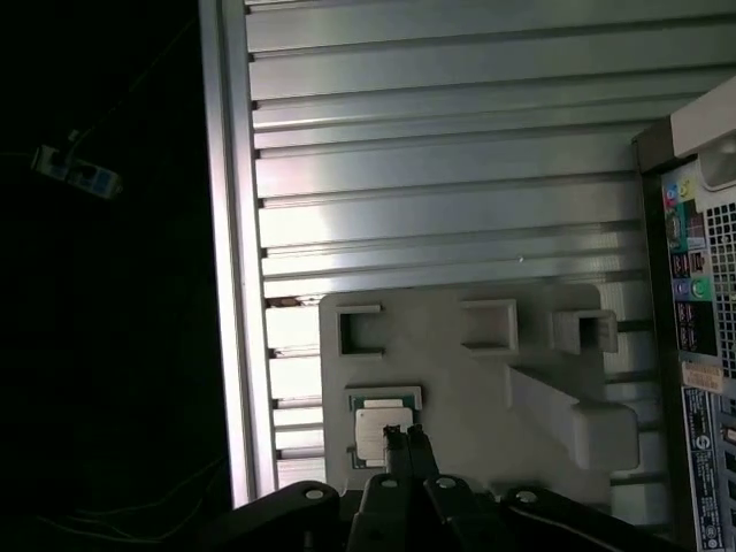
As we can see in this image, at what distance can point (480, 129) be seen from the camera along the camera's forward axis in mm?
359

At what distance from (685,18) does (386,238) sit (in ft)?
0.957

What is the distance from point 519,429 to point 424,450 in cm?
23.3

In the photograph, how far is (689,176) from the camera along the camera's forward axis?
1.012ft

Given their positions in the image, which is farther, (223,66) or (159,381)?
(159,381)

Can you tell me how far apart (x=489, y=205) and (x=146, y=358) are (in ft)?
3.533

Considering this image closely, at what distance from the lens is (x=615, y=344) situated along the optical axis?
1.017 ft

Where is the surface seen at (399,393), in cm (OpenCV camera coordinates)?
(2.5, 8.1, 33.9)

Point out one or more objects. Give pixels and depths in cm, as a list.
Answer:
- cpu (370, 439): 33.6 cm
- grey fixture (472, 385): 34.8 cm

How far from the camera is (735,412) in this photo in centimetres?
30.8

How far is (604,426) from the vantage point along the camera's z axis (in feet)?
0.689

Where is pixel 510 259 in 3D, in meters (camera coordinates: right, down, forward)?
(0.113, -0.020, 0.357)

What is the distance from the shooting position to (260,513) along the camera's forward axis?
9.9 cm

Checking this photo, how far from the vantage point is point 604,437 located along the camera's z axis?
0.210 meters

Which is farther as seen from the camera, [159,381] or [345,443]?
[159,381]

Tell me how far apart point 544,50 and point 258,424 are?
374mm

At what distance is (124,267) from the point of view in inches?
46.11
